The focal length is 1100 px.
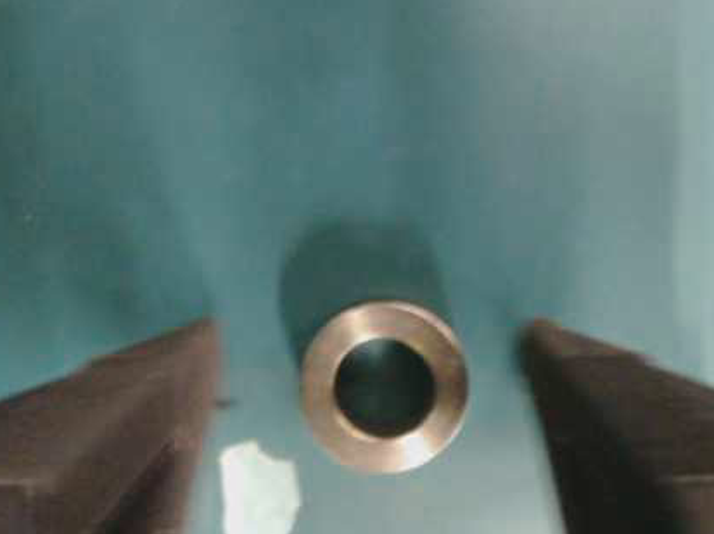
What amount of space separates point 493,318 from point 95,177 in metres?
0.058

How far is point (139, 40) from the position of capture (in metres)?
0.149

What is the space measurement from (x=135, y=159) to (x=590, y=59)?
63 mm

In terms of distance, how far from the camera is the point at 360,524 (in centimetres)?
16.2

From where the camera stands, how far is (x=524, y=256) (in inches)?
6.05

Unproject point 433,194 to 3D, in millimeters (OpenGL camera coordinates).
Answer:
(11, 10, -152)

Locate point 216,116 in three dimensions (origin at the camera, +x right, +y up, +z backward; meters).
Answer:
(-0.019, 0.020, -0.151)

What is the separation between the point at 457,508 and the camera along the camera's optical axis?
16.2 cm

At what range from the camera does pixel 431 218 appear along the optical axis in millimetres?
153

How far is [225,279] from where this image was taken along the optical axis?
6.10 inches

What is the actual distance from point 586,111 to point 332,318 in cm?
4.5

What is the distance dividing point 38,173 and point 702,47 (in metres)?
0.092

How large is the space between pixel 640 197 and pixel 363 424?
0.165 feet

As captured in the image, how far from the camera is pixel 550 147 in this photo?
0.495 ft

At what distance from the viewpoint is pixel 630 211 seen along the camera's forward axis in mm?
152

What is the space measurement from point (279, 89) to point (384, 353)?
39 mm

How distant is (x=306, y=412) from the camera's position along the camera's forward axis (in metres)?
0.151

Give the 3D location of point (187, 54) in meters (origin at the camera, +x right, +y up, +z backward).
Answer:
(-0.023, 0.029, -0.149)
